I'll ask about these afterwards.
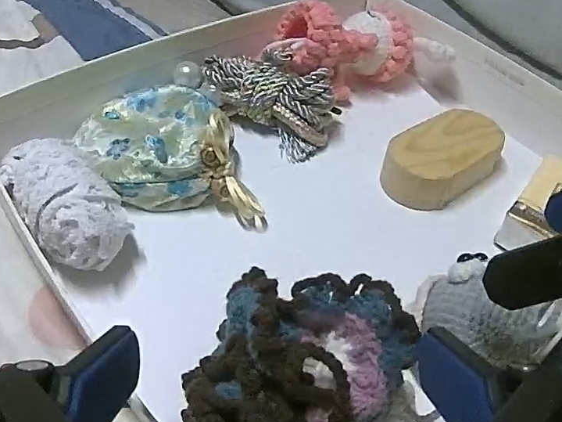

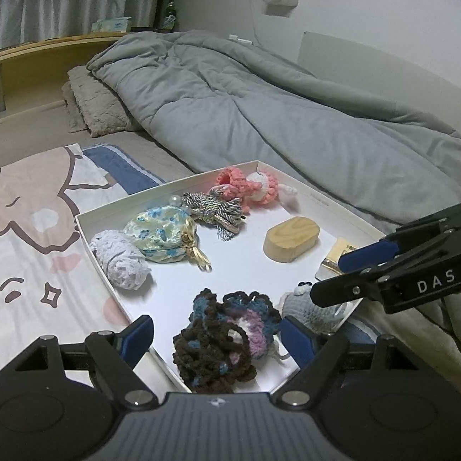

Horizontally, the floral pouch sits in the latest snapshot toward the left.
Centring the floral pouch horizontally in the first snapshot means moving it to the right.
